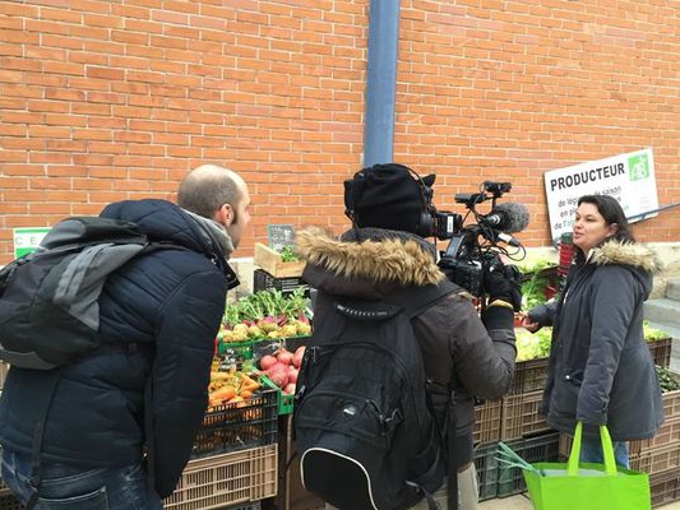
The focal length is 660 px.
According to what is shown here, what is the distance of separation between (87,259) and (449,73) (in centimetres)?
556

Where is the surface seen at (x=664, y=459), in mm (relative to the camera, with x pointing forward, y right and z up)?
(4231, 2102, -1328)

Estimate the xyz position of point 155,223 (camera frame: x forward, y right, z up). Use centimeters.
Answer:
(213, -60, 10)

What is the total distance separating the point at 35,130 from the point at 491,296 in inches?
168

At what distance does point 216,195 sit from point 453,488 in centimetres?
133

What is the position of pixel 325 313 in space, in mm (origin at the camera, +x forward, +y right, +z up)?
(2327, -50, -206)

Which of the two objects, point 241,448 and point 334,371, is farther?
point 241,448

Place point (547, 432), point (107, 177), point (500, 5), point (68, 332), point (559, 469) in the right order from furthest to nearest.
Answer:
point (500, 5), point (107, 177), point (547, 432), point (559, 469), point (68, 332)

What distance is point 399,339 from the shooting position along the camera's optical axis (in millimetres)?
2088

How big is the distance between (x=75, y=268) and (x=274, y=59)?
452cm

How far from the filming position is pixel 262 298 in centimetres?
514

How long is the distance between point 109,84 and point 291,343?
274 centimetres

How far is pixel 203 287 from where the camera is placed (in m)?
2.04

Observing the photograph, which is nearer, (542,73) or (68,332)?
(68,332)

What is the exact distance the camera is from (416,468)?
2155 millimetres

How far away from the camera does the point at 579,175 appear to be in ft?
25.4

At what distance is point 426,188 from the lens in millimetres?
2264

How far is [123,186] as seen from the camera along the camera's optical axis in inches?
221

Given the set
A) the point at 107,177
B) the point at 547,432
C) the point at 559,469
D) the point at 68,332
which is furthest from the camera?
the point at 107,177

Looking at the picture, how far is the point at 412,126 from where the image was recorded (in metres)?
6.72

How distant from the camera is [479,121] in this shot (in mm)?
7052

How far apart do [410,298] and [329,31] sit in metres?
4.68

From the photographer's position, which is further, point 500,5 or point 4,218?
point 500,5
